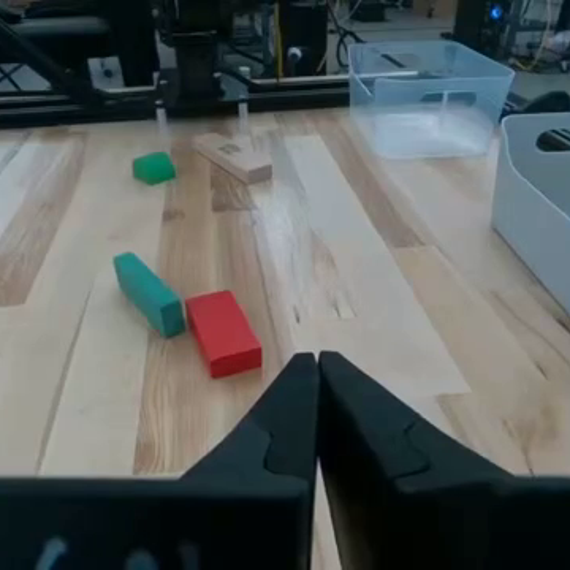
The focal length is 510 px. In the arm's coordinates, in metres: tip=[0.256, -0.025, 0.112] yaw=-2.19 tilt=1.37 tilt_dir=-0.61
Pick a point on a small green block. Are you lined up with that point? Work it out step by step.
Small green block: pixel (154, 171)
Where the gripper would land if lowered vertically: below the picture
Gap right in the picture: about -0.128 m
Gap up in the picture: about 0.406 m
Picture right, in the arm's axes = (cos(yaw), sin(yaw)) = (cos(-2.19), sin(-2.19)) = (-0.580, -0.814)
Picture up, in the arm's axes = (-sin(yaw), cos(yaw)) = (0.814, -0.580)
Move = gap right * picture right + gap up * picture up = -0.128 * (-0.580, -0.814) + 0.406 * (0.814, -0.580) = (0.405, -0.131) m
Target = tip + move = (0.256, -0.025) + (0.405, -0.131) = (0.661, -0.156) m
Length of the move = sqrt(0.405^2 + (-0.131)^2) = 0.426 m
Lined up (within 0.02 m)? 0.426 >= 0.02, so no
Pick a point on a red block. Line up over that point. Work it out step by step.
Red block: pixel (217, 319)
Where the gripper would land if lowered vertically: below the picture
Gap right in the picture: about -0.045 m
Gap up in the picture: about 0.166 m
Picture right, in the arm's axes = (cos(yaw), sin(yaw)) = (cos(-2.19), sin(-2.19)) = (-0.580, -0.814)
Picture up, in the arm's axes = (-sin(yaw), cos(yaw)) = (0.814, -0.580)
Move = gap right * picture right + gap up * picture up = -0.045 * (-0.580, -0.814) + 0.166 * (0.814, -0.580) = (0.161, -0.060) m
Target = tip + move = (0.256, -0.025) + (0.161, -0.060) = (0.417, -0.085) m
Length of the move = sqrt(0.161^2 + (-0.060)^2) = 0.172 m
Lined up to begin with (within 0.02 m)? 0.172 >= 0.02, so no
